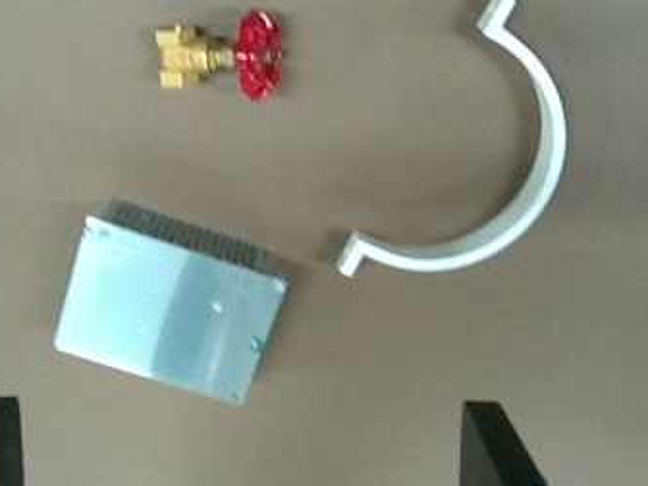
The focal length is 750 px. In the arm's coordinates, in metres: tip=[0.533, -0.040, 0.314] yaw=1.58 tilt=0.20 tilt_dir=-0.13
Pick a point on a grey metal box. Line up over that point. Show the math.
Grey metal box: pixel (172, 311)
Where the gripper would land: (285, 116)
Error right in the image ≈ -0.072 m
Error up in the image ≈ -0.118 m
Image right, in the arm's axes = (cos(yaw), sin(yaw)) = (cos(1.58), sin(1.58)) = (-0.009, 1.000)
Image up, in the arm's axes = (-sin(yaw), cos(yaw)) = (-1.000, -0.009)
Move = error right × image right + error up × image up = -0.072 × (-0.009, 1.000) + (-0.118) × (-1.000, -0.009) = (0.119, -0.071) m
Target = tip + move = (0.533, -0.040) + (0.119, -0.071) = (0.652, -0.111) m
Length of the move = √(0.119² + (-0.071)²) = 0.139 m
Lined up already (within 0.02 m)? 0.139 ≥ 0.02, so no
